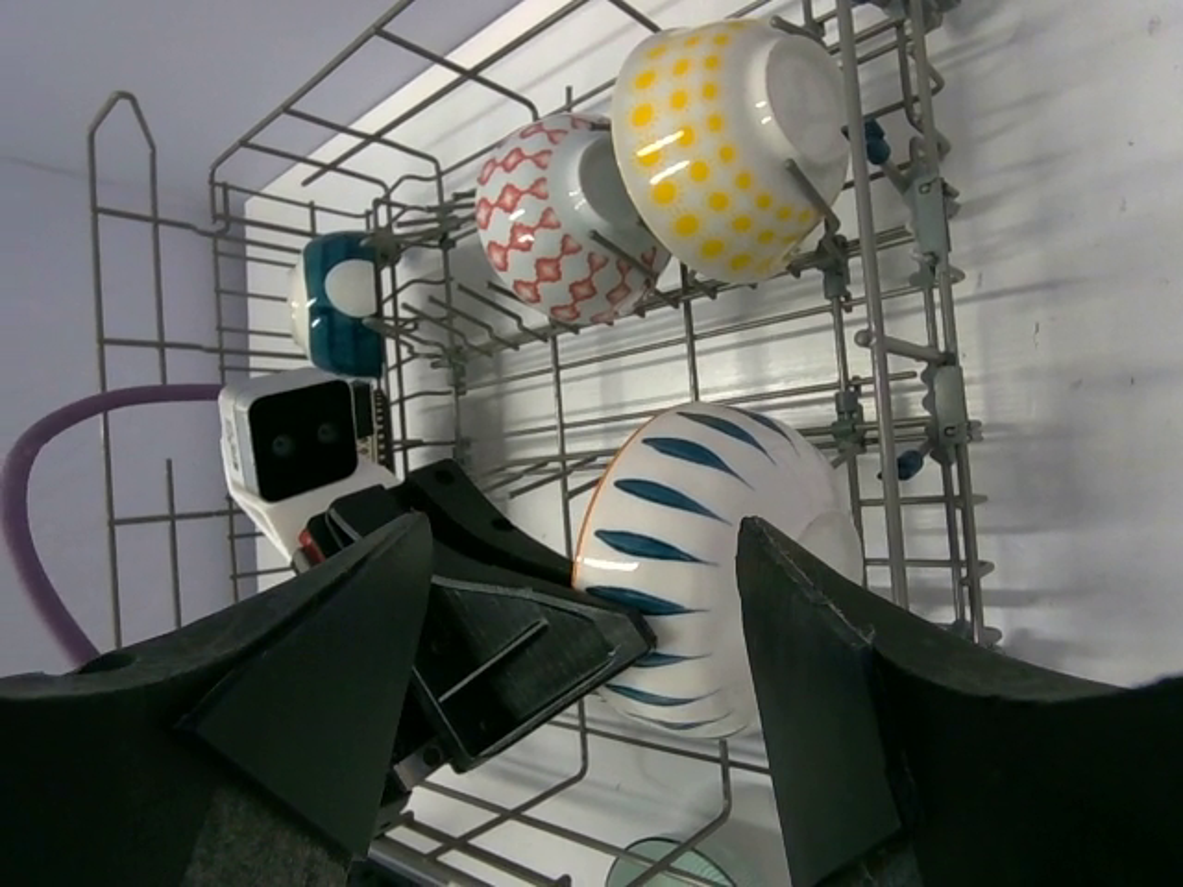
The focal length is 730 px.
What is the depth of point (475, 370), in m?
0.563
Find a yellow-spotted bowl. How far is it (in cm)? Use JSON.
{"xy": [721, 102], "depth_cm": 27.7}
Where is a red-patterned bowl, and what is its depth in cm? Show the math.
Position in the image: (551, 193)
Endpoints: (519, 129), (608, 322)
Size in pixels = √((608 - 519)² + (322 - 129)²) = 213 px
Real size ≈ 10.6 cm
Distance from the camera = focal length · real size / size in pixels = 730 · 10.6 / 213 = 36.3 cm
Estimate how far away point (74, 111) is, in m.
0.676
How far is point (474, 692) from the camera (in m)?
0.230
